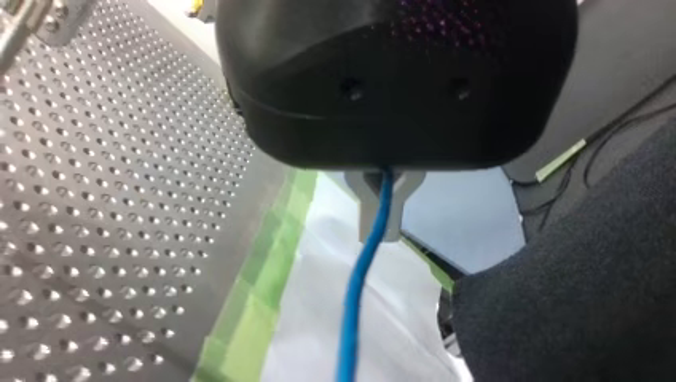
Seen from the camera, the spot at (27, 206) lies at a depth of 262mm.
From the camera, the spot at (413, 212) is more distant than the spot at (292, 346) by 456mm.
The estimated distance from the spot at (413, 212) to the spot at (34, 109) is 590mm.
From the viewpoint of this photo, the spot at (247, 237) is 402mm away.
Of the spot at (488, 276) and the spot at (34, 109), the camera is farther from the spot at (488, 276).
The distance from the camera to the spot at (550, 156) is 1090mm.
Measured in 3D, the distance from the spot at (27, 206) to the spot at (488, 276) is 616mm.
